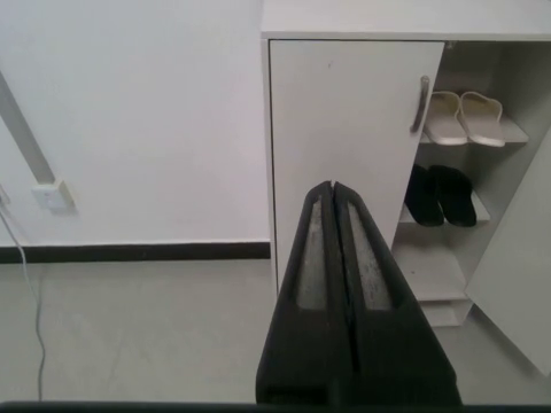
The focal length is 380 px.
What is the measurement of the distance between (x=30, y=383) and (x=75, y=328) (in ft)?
0.482

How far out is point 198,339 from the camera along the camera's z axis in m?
0.971

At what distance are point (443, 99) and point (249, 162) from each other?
45.4 centimetres

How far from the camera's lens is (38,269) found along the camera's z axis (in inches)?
45.31

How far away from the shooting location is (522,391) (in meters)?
0.854

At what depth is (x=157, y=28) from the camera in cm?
72.8

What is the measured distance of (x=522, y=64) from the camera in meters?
0.672

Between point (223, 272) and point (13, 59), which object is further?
point (223, 272)

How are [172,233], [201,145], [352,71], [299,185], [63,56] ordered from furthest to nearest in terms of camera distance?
1. [172,233]
2. [201,145]
3. [63,56]
4. [299,185]
5. [352,71]

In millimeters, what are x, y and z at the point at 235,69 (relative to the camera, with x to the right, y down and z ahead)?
(-79, -277, 774)

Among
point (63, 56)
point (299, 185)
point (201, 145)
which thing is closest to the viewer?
point (299, 185)

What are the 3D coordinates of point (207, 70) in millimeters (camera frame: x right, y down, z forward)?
(-137, -275, 777)

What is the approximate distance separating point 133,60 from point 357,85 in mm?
483

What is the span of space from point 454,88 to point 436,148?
0.151 m

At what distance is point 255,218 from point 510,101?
2.179ft

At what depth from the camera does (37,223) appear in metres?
1.064

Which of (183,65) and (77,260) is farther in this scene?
(77,260)

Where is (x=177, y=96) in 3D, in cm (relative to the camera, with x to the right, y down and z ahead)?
(-20.6, -23.2, 81.8)

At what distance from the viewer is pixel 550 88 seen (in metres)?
0.598

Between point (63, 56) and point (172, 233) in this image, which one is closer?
point (63, 56)

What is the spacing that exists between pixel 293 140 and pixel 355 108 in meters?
0.102

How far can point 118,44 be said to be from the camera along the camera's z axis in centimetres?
74.8

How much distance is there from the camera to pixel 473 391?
0.856 meters
